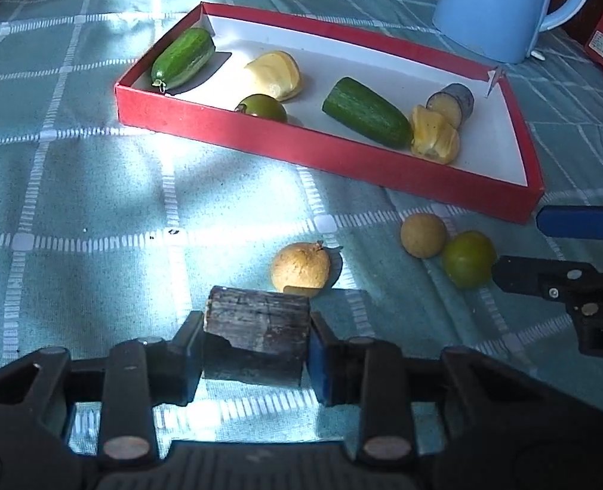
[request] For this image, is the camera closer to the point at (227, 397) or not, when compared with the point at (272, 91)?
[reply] yes
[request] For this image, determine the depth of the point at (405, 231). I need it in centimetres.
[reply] 25.9 centimetres
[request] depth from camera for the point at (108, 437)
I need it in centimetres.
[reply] 6.2 centimetres
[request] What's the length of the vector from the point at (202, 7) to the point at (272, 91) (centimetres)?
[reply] 15.4 centimetres
